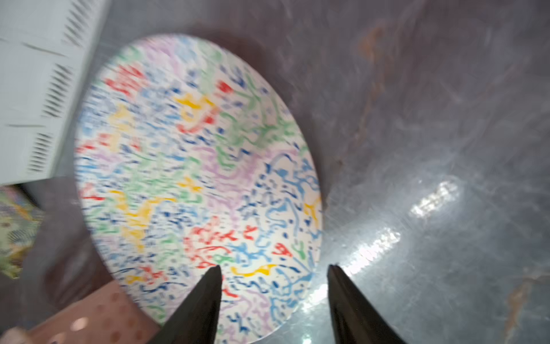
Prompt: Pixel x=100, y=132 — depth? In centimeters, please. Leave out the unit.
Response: 19

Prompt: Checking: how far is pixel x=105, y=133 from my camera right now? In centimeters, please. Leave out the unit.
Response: 19

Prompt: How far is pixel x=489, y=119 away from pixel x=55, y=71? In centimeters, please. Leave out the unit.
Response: 33

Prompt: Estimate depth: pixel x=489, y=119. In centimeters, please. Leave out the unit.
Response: 10

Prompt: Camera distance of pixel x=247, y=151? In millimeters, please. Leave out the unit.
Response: 152

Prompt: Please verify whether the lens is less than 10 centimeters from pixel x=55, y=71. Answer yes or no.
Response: no

